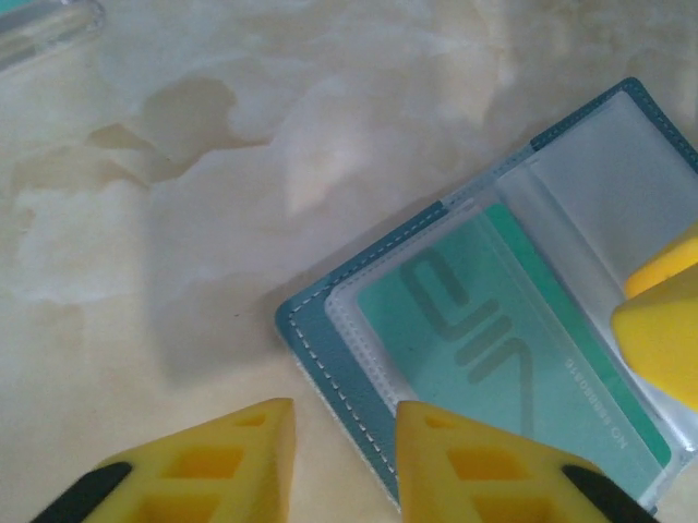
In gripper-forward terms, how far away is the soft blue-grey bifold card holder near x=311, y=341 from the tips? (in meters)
0.015 meters
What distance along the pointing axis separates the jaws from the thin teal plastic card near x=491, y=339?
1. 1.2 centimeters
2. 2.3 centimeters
2
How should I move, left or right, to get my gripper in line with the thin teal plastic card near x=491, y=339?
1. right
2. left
1
